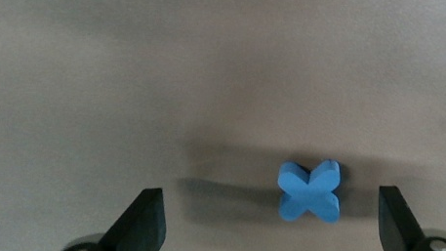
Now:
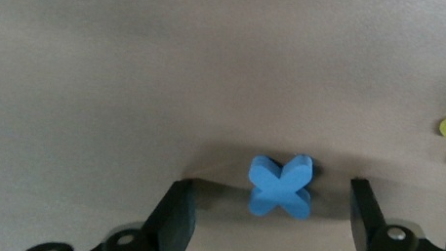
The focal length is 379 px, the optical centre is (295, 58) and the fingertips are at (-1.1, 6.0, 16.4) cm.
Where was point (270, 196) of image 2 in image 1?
[300, 201]
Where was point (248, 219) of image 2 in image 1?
[278, 223]
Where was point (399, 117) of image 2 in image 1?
[423, 119]
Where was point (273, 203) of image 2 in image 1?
[303, 208]
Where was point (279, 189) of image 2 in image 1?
[308, 195]
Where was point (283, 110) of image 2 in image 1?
[308, 117]
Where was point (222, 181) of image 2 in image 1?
[251, 185]
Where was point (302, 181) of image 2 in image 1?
[330, 185]
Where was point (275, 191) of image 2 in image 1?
[304, 197]
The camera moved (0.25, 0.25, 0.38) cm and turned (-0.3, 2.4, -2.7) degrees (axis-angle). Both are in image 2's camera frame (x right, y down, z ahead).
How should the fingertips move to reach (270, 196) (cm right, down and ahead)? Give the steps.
Same point in image 1: (300, 201)
Lens distortion: small
With the camera's turn undone = (300, 201) rotated by (0.3, -2.4, 2.7) degrees = (277, 199)
Parallax in x = 277 − 270 = 7 px, too small to triangulate
Depth by eye ≈ 14.5 cm
Right of the camera = (x − centre x) × depth ÷ focal length = (270 − 295) × 14.5 ÷ 379 = -1.0 cm
Down from the camera = (y − centre y) × depth ÷ focal length = (196 − 58) × 14.5 ÷ 379 = 5.3 cm
From the fingertips = (right, down, depth) − fingertips = (-1.0, 5.3, 14.5) − (-1.1, 6.0, 16.4) = (0.1, -0.7, -1.9) cm
Would the fingertips close on that exact spot? yes
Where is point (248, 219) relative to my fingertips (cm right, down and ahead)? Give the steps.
Same point in image 1: (278, 223)
Lens distortion: small
With the camera's turn undone = (278, 223) rotated by (0.3, -2.4, 2.7) degrees = (254, 220)
Parallax in x = 254 − 248 = 6 px, too small to triangulate
Depth by eye ≈ 15.7 cm
Right of the camera = (x − centre x) × depth ÷ focal length = (248 − 295) × 15.7 ÷ 379 = -1.9 cm
Down from the camera = (y − centre y) × depth ÷ focal length = (219 − 58) × 15.7 ÷ 379 = 6.7 cm
From the fingertips = (right, down, depth) − fingertips = (-1.9, 6.7, 15.7) − (-1.1, 6.0, 16.4) = (-0.8, 0.7, -0.7) cm
Would the fingertips close on that exact spot? yes
